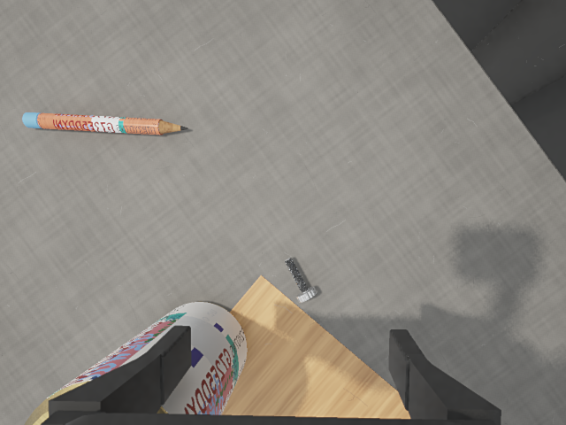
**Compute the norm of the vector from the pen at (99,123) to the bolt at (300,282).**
6.9 inches

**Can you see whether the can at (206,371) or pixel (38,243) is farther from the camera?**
Pixel (38,243)

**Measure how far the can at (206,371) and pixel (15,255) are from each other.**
7.3 inches

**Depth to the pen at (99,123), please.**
9.9 inches

